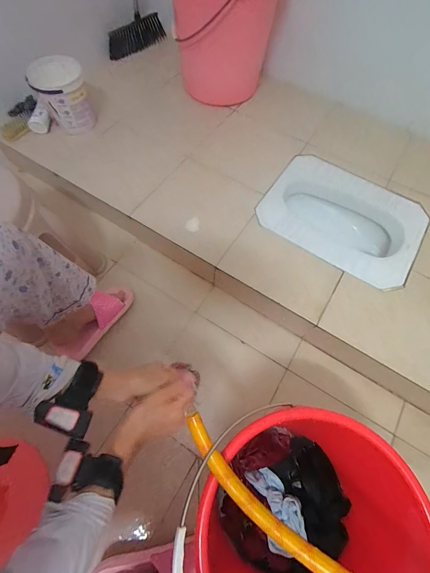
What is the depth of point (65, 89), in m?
0.78
